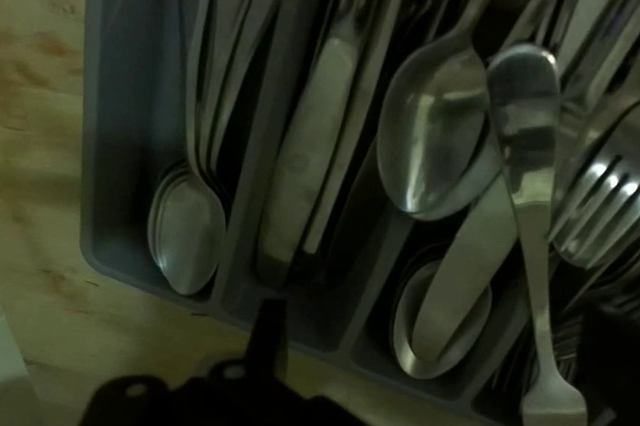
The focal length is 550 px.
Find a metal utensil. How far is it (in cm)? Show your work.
Location: (434, 101)
Edges: (384, 98), (485, 103)
Apparent size = √((485 − 384)² + (103 − 98)²) = 101 px
Real size ≈ 3.5 cm
Depth = focal length × real size ÷ apparent size = 550 × 3.5 ÷ 101 = 19.1 cm
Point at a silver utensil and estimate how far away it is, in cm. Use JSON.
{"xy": [523, 77], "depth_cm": 18.3}
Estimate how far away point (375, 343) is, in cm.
26.0
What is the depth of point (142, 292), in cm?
32.7
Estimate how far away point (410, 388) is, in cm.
25.8
